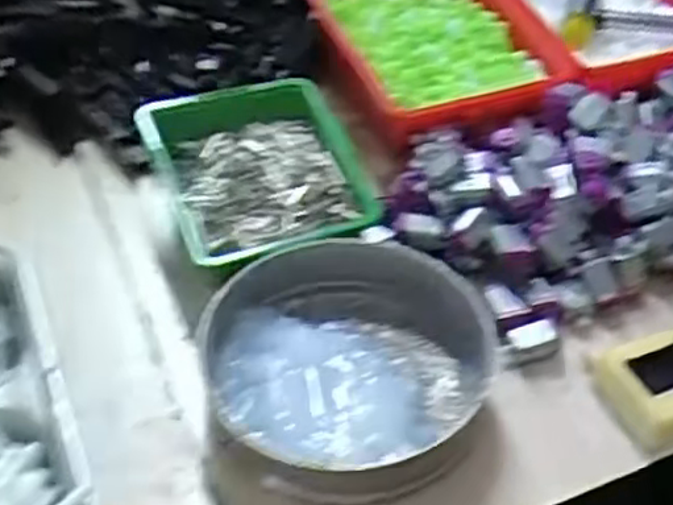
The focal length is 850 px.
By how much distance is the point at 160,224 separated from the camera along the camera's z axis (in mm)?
512

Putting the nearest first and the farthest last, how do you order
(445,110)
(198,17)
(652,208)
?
1. (652,208)
2. (445,110)
3. (198,17)

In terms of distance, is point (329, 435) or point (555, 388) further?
point (555, 388)

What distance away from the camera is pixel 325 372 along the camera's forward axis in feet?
1.395

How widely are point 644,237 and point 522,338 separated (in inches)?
4.18

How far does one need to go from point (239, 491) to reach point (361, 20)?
35.9 cm

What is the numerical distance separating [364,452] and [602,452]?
0.118 metres

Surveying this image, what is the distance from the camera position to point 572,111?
1.754 ft

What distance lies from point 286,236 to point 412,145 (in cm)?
11.8

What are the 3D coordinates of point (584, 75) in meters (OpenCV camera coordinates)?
(0.164, -0.117, 0.560)

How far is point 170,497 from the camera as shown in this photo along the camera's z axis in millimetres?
394

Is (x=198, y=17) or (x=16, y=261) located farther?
(x=198, y=17)

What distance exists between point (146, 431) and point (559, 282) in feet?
0.774

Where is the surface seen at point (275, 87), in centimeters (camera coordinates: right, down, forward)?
(-3.7, -10.2, 53.3)

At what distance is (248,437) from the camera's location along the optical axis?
0.402 meters

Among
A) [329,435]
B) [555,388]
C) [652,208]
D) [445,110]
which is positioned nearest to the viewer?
[329,435]

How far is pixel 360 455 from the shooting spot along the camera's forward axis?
397mm

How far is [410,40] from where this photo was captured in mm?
597

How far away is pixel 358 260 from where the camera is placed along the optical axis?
0.464 metres

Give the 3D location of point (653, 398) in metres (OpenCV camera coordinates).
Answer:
(0.154, 0.071, 0.407)

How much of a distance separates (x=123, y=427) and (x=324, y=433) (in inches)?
3.85

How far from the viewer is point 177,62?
0.631 metres

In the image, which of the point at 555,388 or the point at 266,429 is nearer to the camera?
the point at 266,429
